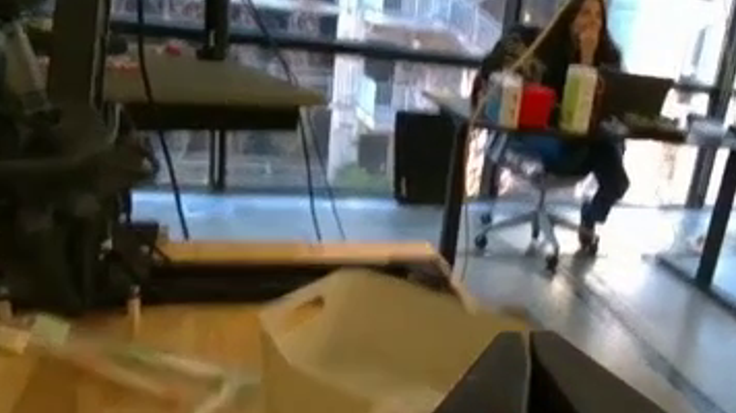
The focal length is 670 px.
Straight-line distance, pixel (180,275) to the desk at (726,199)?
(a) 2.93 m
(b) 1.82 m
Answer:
(a)
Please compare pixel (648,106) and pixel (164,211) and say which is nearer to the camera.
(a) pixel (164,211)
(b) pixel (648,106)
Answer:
(b)
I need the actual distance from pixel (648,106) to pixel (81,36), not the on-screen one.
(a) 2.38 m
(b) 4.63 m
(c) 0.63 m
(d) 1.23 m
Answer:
(a)
